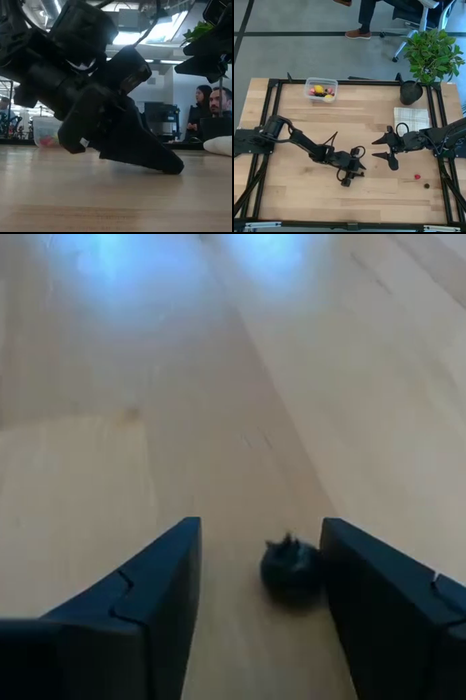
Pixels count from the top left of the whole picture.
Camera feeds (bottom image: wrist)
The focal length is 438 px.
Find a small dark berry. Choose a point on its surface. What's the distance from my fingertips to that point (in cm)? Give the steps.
Where the fingertips would meet: pixel (264, 538), depth ≈ 11.0 cm
Small dark berry: pixel (291, 568), depth ≈ 10.4 cm
Forward = object depth - fingertip depth = 10.4 - 11.0 = -0.6 cm
Right of the fingertips ≈ 0.6 cm
Down from the fingertips ≈ 0.6 cm
Total distance = √(forward² + right² + down²) = √((-0.6)² + 0.6² + 0.6²) = 1.0 cm
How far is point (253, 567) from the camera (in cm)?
11.3
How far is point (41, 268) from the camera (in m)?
0.210
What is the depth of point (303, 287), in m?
0.196
